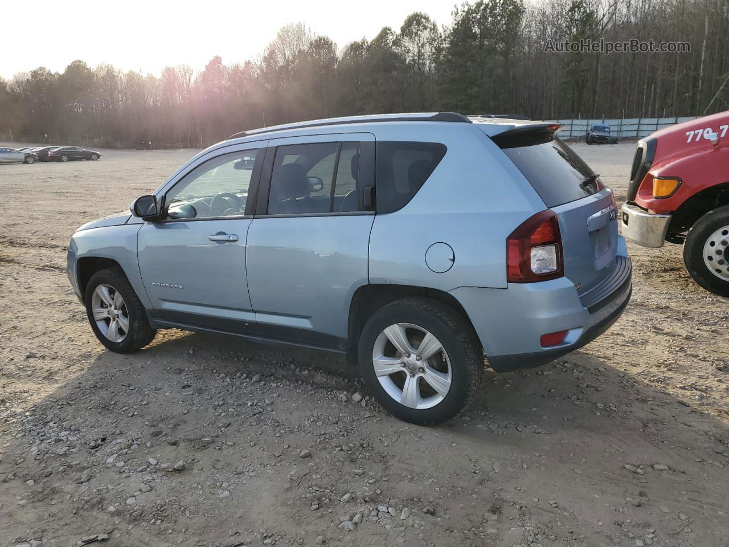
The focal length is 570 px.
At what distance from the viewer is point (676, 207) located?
19.5ft

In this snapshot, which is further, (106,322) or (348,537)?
(106,322)

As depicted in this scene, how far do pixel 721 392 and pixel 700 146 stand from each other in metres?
3.13

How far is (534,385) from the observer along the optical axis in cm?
420

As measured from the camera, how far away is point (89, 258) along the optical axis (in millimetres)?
5203

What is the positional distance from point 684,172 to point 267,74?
2786 inches

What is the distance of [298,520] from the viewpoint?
9.45 feet

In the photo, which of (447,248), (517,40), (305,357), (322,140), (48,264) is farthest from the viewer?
(517,40)

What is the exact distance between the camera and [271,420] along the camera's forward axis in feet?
12.8

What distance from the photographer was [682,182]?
5883 millimetres

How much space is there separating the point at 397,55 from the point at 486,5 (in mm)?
10507

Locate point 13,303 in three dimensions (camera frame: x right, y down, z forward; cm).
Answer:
(-430, 37, 696)

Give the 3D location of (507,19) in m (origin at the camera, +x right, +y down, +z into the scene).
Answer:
(14.19, -25.24, 56.56)

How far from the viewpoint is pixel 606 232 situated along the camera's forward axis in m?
3.83

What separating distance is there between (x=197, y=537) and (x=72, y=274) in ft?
11.3

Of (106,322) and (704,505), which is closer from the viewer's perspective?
(704,505)

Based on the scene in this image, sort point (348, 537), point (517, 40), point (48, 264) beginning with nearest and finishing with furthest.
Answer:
point (348, 537) → point (48, 264) → point (517, 40)

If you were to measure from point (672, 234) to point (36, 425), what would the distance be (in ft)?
21.1

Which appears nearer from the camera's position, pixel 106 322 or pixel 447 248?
pixel 447 248

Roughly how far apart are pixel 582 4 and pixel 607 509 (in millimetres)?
61865

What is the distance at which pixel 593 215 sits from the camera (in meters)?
3.62

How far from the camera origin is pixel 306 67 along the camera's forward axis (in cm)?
6794

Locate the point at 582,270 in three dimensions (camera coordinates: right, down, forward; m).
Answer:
(1.30, -0.02, 3.41)
